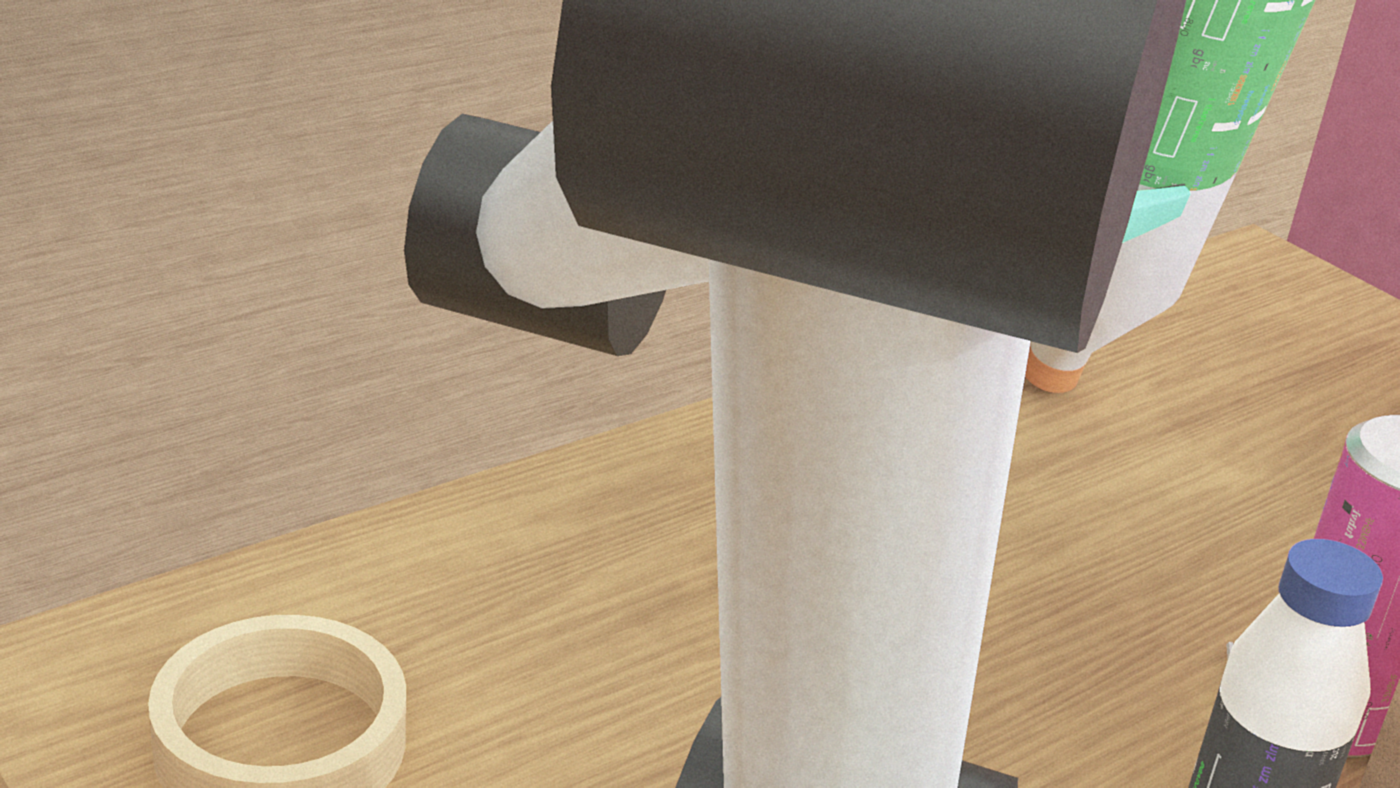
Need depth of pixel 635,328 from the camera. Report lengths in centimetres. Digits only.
74.5
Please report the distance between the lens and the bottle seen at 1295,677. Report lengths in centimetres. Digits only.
61.2
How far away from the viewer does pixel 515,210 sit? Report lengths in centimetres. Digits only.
58.3
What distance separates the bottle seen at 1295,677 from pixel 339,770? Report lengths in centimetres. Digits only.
32.7
